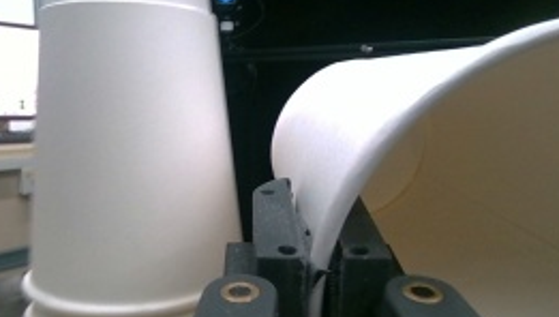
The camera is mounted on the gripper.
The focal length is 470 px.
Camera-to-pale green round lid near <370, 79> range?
Not in frame.

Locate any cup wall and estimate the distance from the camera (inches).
<485, 193>, 7.4 inches

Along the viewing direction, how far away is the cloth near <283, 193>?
Not found.

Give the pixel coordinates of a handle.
No handle visible.

